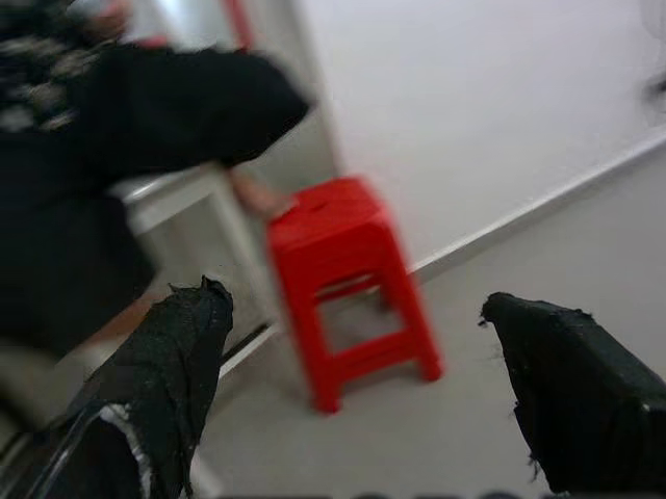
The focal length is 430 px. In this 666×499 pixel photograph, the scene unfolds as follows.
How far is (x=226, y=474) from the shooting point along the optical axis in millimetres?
906

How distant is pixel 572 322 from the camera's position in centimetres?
7.8

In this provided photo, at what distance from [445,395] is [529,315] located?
91.8cm

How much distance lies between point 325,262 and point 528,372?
0.765 metres

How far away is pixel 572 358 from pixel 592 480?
0.019m

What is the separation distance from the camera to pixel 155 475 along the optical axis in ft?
0.218

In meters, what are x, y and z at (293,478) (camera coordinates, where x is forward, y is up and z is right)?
(0.856, -0.466, -0.086)

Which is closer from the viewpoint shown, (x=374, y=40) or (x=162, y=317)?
(x=162, y=317)

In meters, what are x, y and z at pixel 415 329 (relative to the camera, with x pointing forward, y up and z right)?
(0.916, -0.174, 0.169)

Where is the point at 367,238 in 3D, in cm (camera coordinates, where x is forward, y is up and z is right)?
(83.8, 1.9, 6.1)

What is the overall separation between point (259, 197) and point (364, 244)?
253mm

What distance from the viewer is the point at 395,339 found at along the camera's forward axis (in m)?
0.954

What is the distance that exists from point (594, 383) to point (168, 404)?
0.226ft

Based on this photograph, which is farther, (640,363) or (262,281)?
(262,281)

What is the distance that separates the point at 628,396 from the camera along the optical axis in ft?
0.205

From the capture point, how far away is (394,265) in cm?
85.6

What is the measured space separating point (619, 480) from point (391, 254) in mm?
788

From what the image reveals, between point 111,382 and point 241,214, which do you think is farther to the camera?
point 241,214

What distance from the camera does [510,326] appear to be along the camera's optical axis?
0.096 m

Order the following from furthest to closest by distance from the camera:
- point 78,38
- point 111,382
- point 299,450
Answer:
1. point 299,450
2. point 78,38
3. point 111,382

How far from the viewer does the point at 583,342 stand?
0.241 ft

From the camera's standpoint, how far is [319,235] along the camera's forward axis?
0.833 m

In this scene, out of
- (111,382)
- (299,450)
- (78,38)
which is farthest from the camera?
(299,450)
